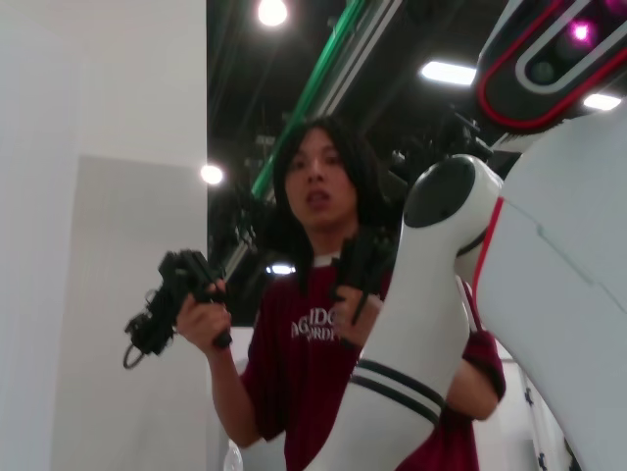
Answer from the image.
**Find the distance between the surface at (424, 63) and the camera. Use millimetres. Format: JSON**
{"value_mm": 4590}

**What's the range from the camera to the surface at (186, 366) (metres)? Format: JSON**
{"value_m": 1.80}

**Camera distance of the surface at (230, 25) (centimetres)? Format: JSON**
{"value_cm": 420}

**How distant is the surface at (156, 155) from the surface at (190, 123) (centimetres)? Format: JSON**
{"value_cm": 18}

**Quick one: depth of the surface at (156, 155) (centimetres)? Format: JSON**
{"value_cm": 205}

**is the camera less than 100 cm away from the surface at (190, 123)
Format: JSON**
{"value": false}

